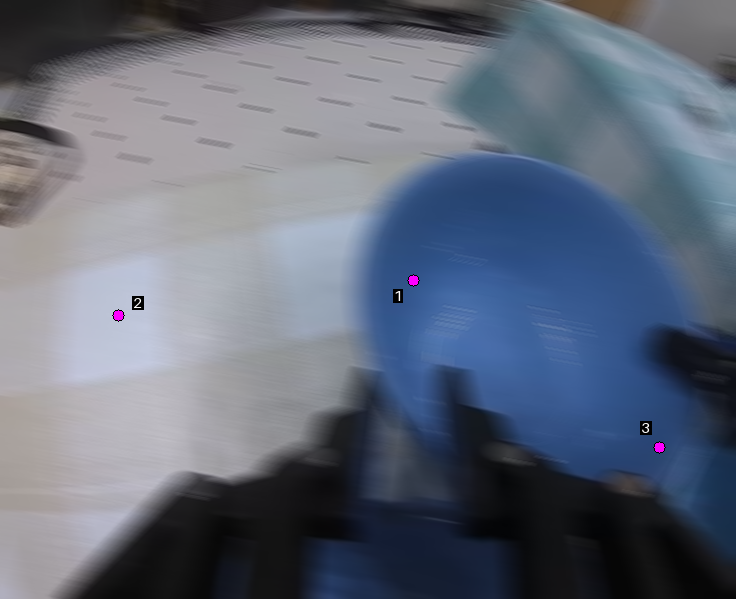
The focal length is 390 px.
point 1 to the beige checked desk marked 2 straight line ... 17.3 centimeters
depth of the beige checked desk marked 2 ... 19.8 centimeters
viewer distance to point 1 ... 17.4 centimeters
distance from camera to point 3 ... 12.0 centimeters
